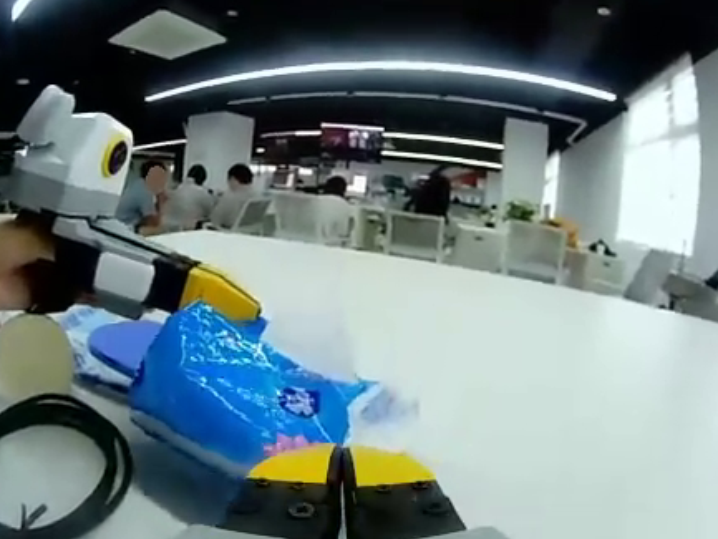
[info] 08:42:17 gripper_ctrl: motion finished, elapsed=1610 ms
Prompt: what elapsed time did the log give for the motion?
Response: 1610 ms

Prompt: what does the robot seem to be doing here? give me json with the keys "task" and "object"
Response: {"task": "handling a packet on a table", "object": "blue plastic packet"}

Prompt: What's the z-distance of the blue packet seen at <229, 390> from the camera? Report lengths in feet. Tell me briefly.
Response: Around 0.4 feet.

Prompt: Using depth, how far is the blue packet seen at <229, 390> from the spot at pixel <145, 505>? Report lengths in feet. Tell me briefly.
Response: Somewhere around 0.3 feet.

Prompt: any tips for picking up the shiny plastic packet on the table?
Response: grip it gently, it's soft

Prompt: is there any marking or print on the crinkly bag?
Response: it has a small dark blue logo with white markings and a pink flower-like print near the bottom edge.

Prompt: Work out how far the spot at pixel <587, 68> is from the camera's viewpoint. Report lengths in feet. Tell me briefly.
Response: Roughly 9.2 feet.

